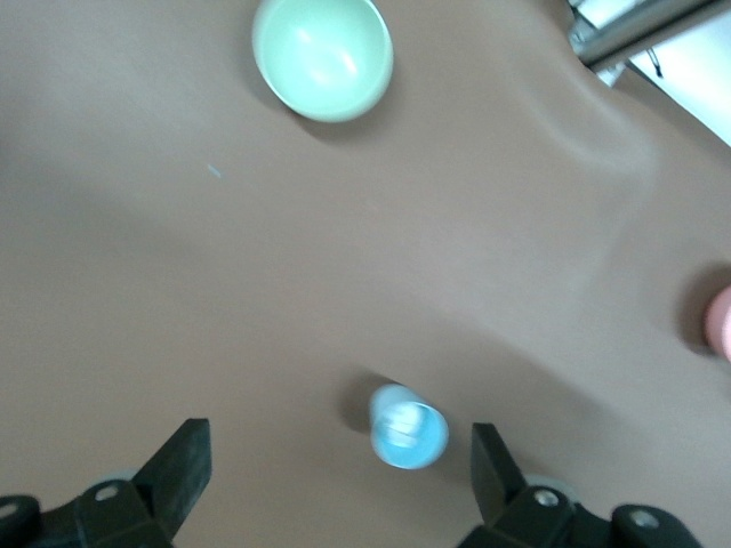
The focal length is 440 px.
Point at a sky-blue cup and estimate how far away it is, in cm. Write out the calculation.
Position in the image: (409, 433)
Edge pixels: (409, 389), (409, 468)
Span in pixels = 468 - 389 = 79 px
Physical span ≈ 8.6 cm
Distance = focal length · physical span / span in pixels = 440 · 8.6 / 79 = 47.9 cm
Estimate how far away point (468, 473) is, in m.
0.587
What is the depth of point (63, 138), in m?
0.465
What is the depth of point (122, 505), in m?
0.103
